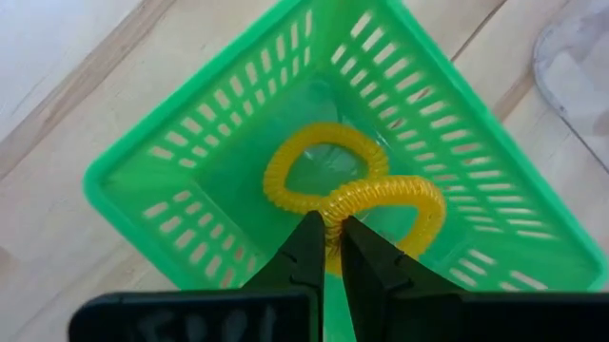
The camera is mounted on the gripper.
For the jaws to reach the orange-yellow spring keychain seen at (379,190), they need to travel 1.6 centimeters to the right, 1.2 centimeters up and 0.6 centimeters forward.
